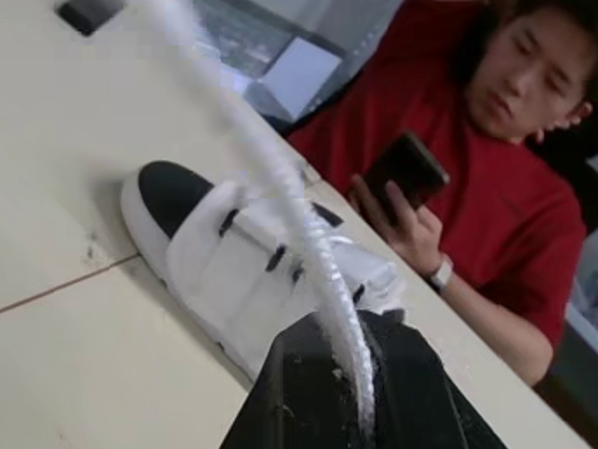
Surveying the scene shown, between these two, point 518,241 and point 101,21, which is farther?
point 518,241

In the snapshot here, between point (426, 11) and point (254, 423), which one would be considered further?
point (426, 11)

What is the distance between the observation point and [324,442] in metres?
0.064

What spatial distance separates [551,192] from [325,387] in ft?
3.192

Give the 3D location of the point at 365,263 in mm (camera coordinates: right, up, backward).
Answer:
(30, -18, -308)

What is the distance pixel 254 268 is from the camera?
295mm

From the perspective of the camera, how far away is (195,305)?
12.09 inches

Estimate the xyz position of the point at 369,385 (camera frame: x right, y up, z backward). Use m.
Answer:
(0.008, -0.017, -0.073)

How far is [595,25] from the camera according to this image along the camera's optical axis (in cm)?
85.9

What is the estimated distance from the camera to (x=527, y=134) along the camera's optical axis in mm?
962

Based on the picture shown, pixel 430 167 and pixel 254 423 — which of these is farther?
pixel 430 167

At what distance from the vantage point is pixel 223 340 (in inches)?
12.09

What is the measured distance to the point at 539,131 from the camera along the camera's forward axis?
3.162ft

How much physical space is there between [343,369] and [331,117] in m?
0.902

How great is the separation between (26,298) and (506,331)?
2.411 ft

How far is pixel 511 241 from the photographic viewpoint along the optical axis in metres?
0.956

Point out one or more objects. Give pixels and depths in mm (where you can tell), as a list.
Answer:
- pinched strap (320, 282)
- red shirt (484, 195): 942 mm

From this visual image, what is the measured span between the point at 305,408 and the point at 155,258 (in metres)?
0.259
